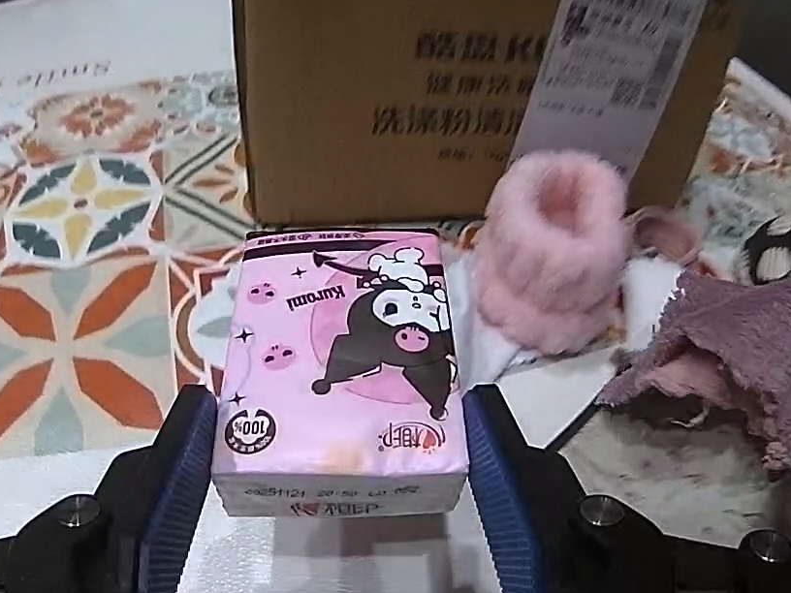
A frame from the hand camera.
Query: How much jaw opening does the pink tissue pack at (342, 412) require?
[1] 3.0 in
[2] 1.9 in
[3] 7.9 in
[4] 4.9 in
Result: 2
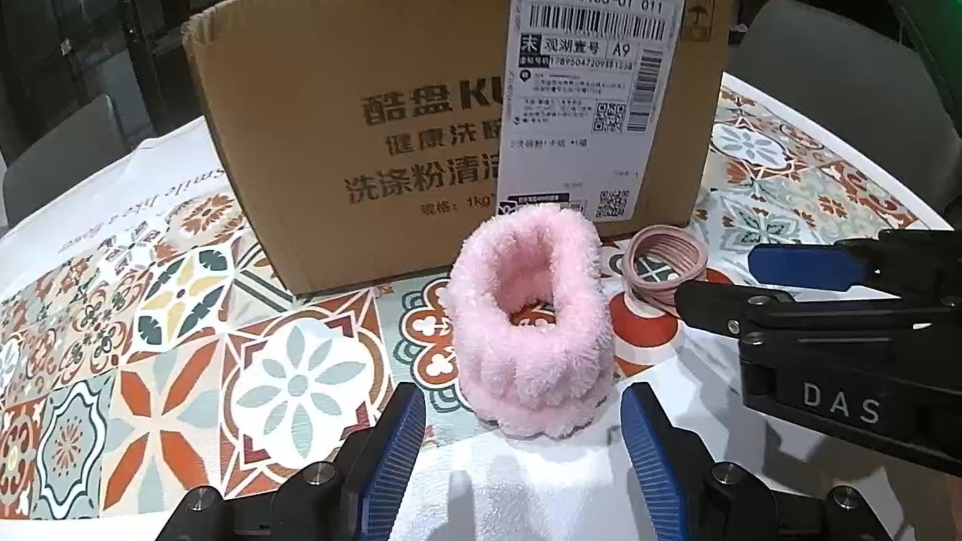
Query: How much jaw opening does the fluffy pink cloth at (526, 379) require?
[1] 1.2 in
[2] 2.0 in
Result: 2
